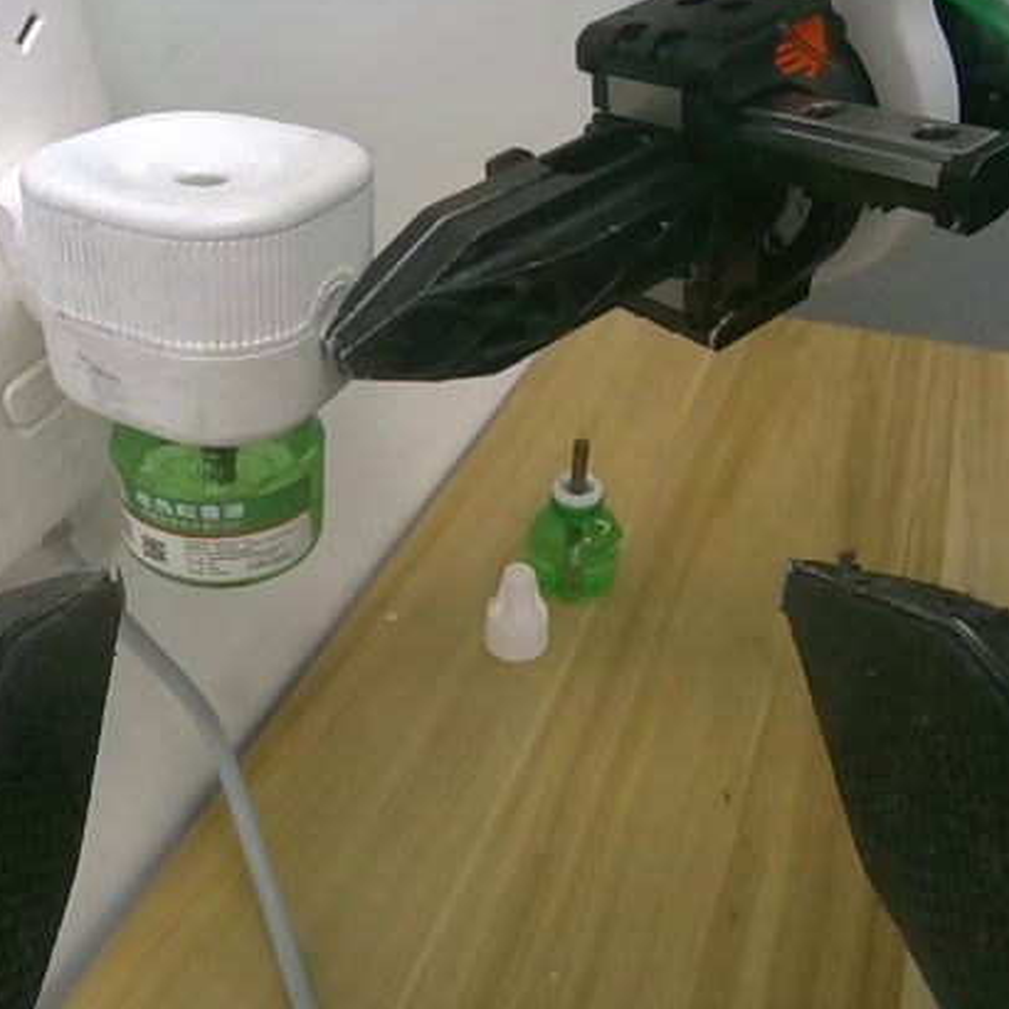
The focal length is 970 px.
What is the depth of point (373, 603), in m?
0.428
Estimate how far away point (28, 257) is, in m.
0.170
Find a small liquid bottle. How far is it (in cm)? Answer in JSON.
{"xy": [578, 536], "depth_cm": 40.6}
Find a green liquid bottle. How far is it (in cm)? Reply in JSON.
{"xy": [215, 516], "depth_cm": 18.2}
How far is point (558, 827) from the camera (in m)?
0.336
